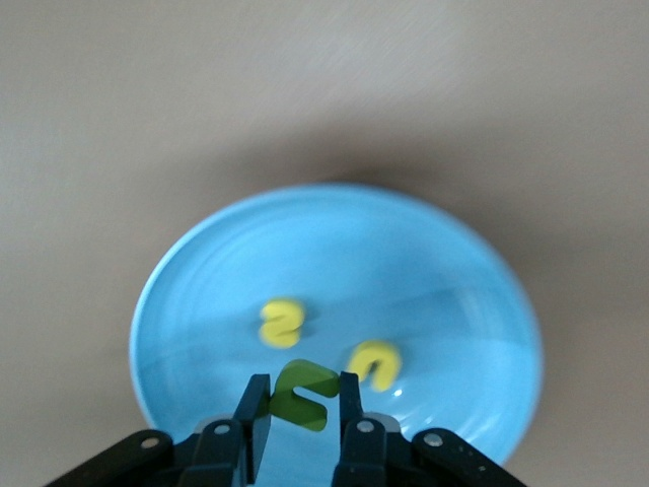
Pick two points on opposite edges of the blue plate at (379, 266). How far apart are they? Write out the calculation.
True size ~ 18.1 cm
Opposite edges: (137, 304), (537, 330)
Size in pixels = sqrt((537 - 137)**2 + (330 - 304)**2) = 401 px
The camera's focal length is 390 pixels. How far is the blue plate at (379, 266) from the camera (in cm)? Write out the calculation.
Distance from the camera = focal length * true size / size in pixels = 390 * 18.1 / 401 = 17.6 cm
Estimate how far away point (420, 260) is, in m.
0.18
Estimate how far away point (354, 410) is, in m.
0.13
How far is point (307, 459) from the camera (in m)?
0.23
